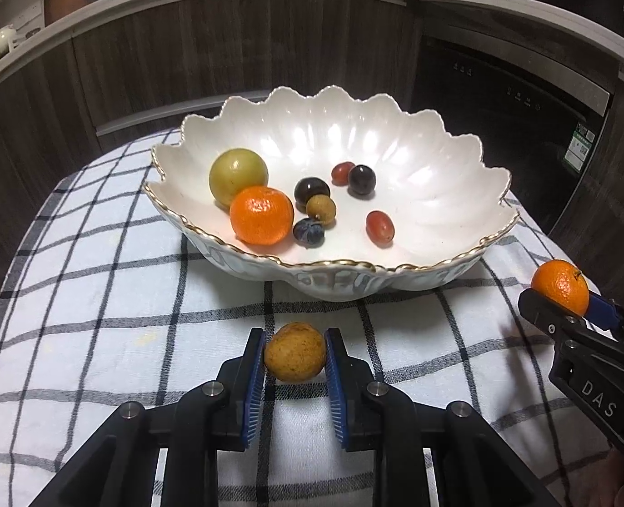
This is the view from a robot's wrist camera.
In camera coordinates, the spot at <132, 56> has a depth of 48.0 cm.
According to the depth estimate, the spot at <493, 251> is 21.0 cm from the camera.
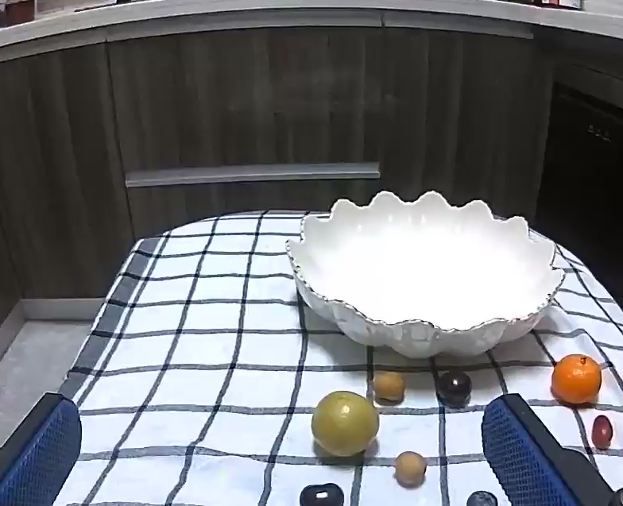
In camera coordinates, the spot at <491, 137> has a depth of 106.6 cm.
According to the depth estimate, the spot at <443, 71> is 99.1 cm from the camera.
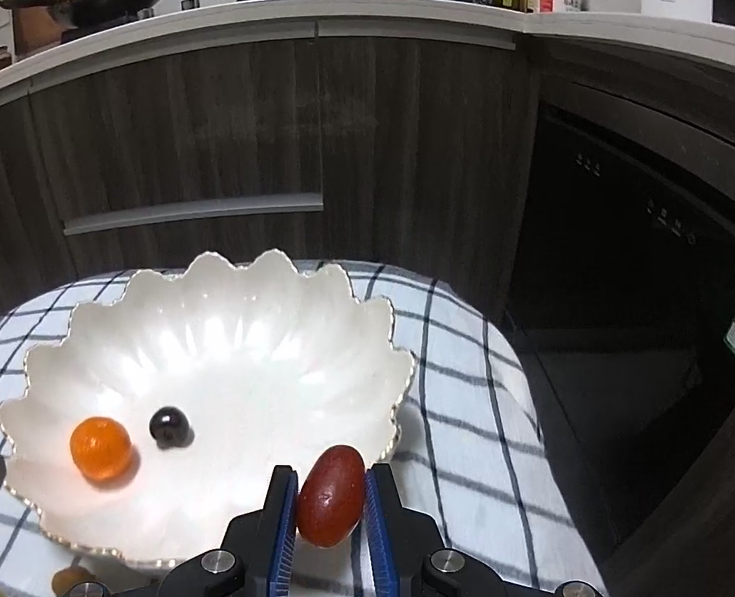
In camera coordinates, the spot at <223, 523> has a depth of 22.2 cm.
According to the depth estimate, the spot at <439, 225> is 89.3 cm from the camera.
